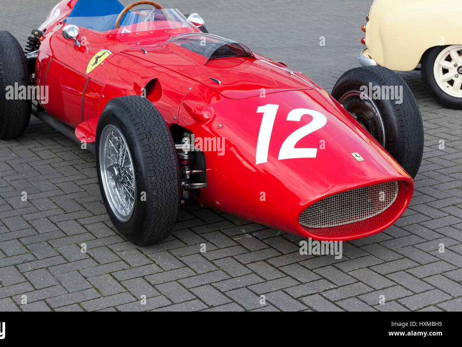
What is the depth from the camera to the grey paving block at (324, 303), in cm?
358.0
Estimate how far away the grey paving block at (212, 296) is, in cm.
367.6
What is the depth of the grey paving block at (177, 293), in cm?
371.3
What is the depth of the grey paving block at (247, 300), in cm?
365.0
